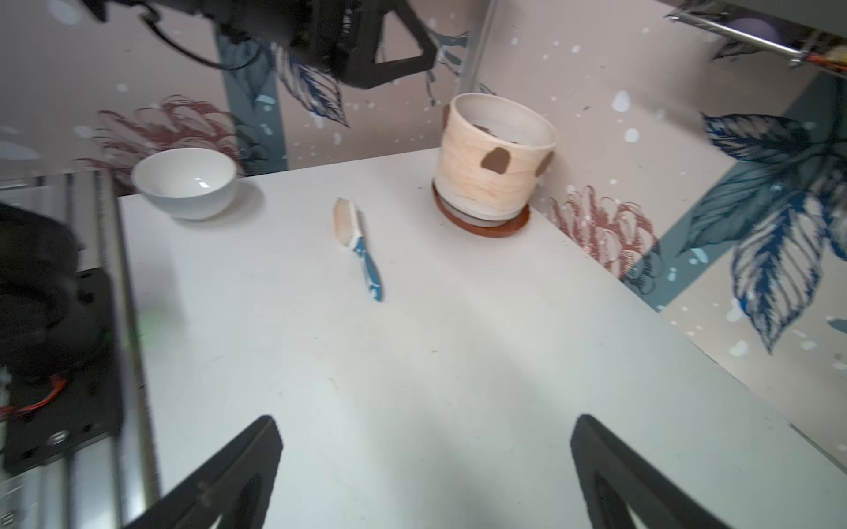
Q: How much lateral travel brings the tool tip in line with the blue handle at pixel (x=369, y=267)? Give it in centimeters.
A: 8.6 centimeters to the left
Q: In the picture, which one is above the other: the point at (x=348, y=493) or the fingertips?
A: the fingertips
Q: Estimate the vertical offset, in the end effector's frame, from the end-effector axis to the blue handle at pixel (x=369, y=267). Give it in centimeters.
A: 11.7 centimeters down
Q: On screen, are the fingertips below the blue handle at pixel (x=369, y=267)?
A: yes
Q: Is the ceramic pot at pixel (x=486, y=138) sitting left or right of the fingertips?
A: right
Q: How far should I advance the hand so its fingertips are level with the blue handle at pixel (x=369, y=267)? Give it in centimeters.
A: roughly 33.0 centimeters
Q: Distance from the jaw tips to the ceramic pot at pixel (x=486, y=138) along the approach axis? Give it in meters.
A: roughly 0.433 meters
